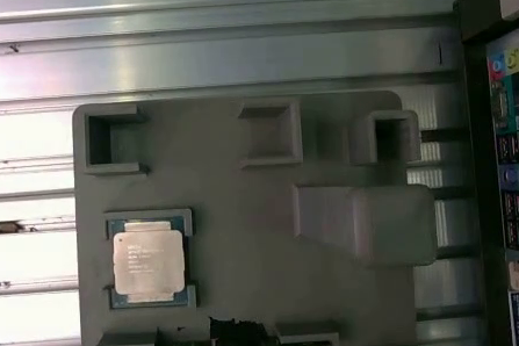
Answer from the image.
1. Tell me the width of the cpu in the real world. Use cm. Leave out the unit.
4.4
